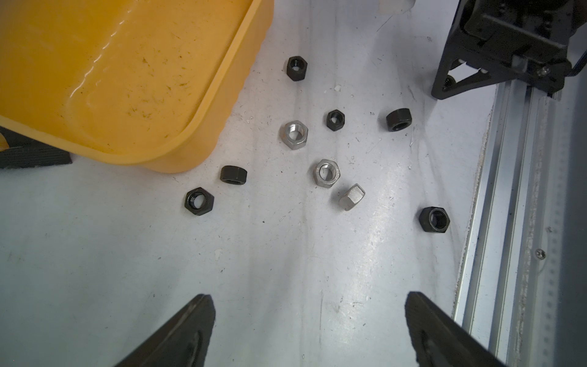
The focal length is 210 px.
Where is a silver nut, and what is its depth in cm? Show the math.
Pixel: (327, 172)
Edges: (316, 183), (336, 163)
Size in pixels = √((336 − 316)² + (183 − 163)²) = 28 px
Actual size ≈ 2.7 cm
Distance = focal length × actual size ÷ size in pixels = 210 × 2.7 ÷ 28 = 20.2 cm
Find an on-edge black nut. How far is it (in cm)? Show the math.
Pixel: (435, 220)
Edges: (433, 232), (435, 207)
Size in pixels = √((435 − 433)² + (232 − 207)²) = 25 px
Actual size ≈ 2.3 cm
Distance = focal length × actual size ÷ size in pixels = 210 × 2.3 ÷ 25 = 19.3 cm
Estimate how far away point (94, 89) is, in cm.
19.0
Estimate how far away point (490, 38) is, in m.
0.156
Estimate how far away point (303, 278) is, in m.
0.187
